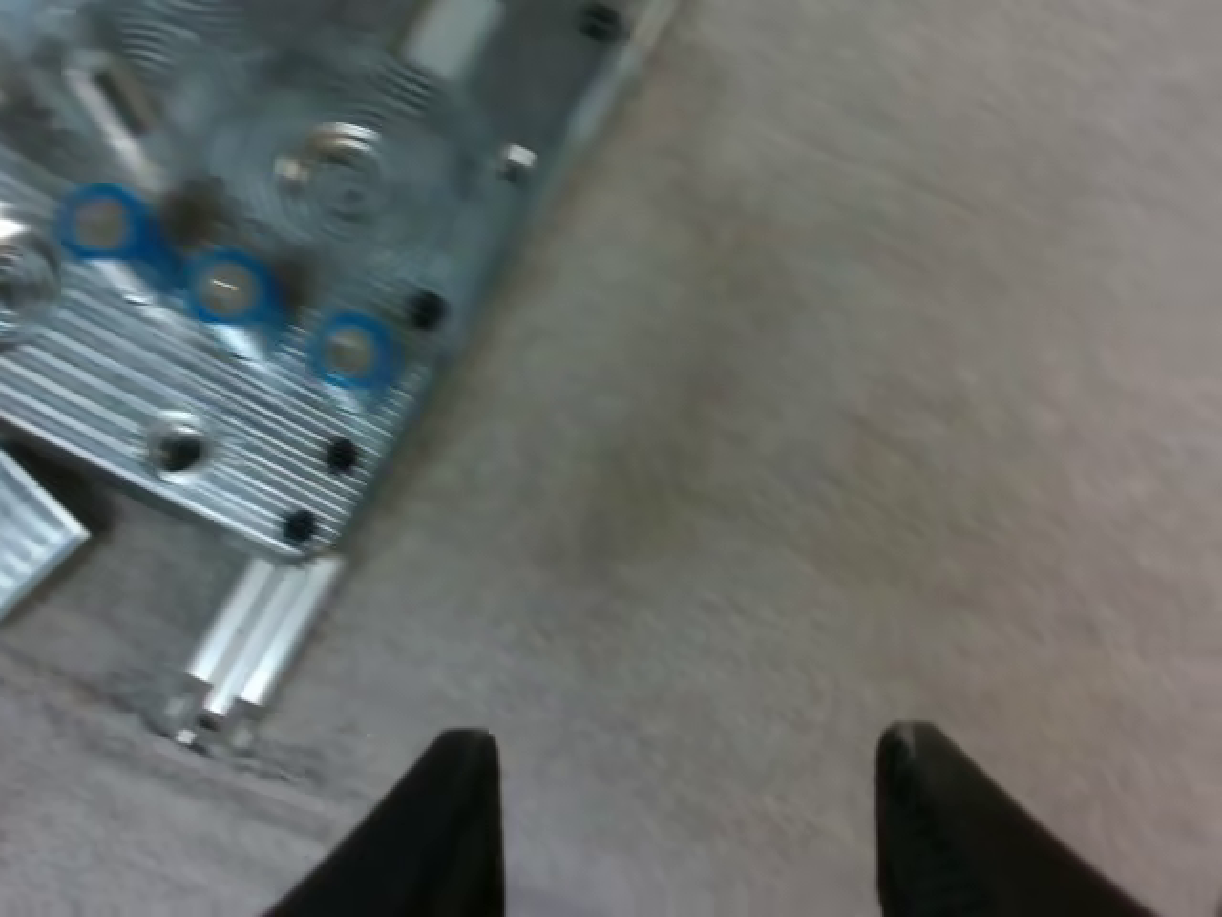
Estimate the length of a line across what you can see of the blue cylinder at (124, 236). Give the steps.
Actual size ≈ 1.5 cm
Edge pixels: (114, 261), (140, 200)
Size in the image = √((140 - 114)² + (261 - 200)²) = 66 px
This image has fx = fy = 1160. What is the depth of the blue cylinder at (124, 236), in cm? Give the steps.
Depth = focal length · actual size / size in the image = 1160 · 1.5 / 66 = 26.4 cm
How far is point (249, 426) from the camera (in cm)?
30.6
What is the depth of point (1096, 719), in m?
0.406
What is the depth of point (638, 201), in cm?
38.7
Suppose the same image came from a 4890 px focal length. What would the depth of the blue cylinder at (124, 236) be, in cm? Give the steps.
Depth = focal length · actual size / size in the image = 4890 · 1.5 / 66 = 111.1 cm
